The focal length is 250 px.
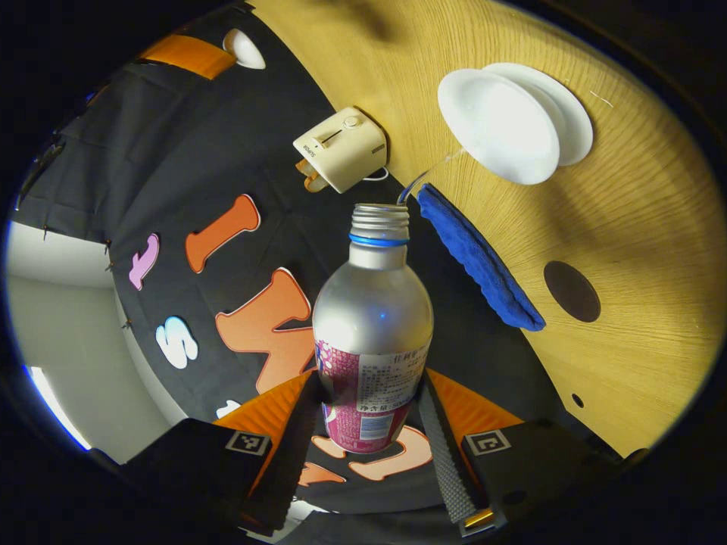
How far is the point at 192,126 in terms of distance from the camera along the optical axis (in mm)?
482

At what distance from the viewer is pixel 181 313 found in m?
0.676

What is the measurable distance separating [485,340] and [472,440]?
0.494 m

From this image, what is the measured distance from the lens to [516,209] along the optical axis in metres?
0.213

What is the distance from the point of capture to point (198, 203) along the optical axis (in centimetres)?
60.8

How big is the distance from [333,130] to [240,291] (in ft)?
1.747

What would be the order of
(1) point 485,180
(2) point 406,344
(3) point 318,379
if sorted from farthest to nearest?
1. (1) point 485,180
2. (3) point 318,379
3. (2) point 406,344

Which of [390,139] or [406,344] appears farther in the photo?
[390,139]

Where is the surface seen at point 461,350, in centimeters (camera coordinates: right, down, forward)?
(22.0, 19.7, 48.6)

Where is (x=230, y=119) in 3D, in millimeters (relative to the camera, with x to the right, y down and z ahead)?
(-398, -522, 505)

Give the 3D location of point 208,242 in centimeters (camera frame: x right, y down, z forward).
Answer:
(-48.9, -11.0, 64.9)

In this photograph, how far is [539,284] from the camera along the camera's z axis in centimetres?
27.1

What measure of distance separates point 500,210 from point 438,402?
25.1 cm

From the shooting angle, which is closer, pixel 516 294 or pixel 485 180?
pixel 485 180

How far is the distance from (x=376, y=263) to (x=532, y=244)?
23.0cm

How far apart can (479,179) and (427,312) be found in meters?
0.217

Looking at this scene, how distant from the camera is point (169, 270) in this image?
67.6 centimetres

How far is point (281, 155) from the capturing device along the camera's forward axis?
57.7 centimetres

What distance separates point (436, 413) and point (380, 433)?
0.166 ft

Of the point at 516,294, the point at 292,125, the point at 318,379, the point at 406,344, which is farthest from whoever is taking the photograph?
the point at 292,125

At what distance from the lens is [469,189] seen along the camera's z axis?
11.20 inches

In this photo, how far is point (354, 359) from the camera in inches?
3.80

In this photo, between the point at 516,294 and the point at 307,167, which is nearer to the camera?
the point at 516,294
